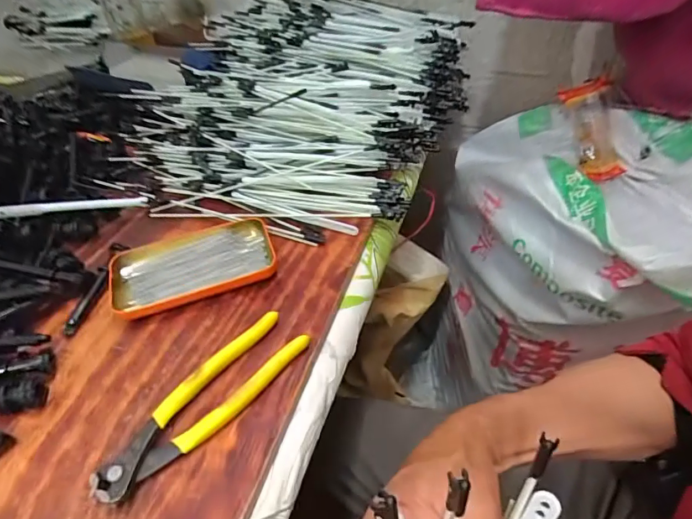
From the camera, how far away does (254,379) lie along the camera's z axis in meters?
0.33

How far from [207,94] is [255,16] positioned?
0.675ft

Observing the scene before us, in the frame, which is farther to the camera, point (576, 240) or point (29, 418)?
point (576, 240)

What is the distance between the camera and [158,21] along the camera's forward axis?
0.84 m

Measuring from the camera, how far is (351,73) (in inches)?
21.89

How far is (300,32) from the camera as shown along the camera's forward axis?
626 mm

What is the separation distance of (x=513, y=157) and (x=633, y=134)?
16.8 cm

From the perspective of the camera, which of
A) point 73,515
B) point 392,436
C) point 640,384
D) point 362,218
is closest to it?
point 73,515

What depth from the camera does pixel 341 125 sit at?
1.606ft

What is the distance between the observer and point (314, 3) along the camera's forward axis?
27.83 inches

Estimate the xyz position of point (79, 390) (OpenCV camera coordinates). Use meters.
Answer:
(-0.207, 0.102, 0.344)

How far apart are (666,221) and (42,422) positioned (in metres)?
0.65

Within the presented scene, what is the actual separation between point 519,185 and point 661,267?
0.22 meters

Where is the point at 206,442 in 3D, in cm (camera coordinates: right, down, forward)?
(-9.7, 12.7, 30.6)

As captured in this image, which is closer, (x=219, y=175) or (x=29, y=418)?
(x=29, y=418)

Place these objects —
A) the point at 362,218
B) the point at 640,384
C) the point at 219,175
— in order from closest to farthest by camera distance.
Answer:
the point at 640,384
the point at 362,218
the point at 219,175

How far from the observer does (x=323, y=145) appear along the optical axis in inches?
19.00

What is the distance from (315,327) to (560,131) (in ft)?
1.71

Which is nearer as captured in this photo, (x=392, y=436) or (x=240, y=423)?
(x=240, y=423)

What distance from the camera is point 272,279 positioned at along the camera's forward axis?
1.335 ft

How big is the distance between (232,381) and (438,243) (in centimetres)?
81.5

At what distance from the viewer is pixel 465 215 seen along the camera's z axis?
2.496 ft

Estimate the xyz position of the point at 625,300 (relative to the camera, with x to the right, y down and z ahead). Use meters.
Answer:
(0.331, 0.049, 0.524)
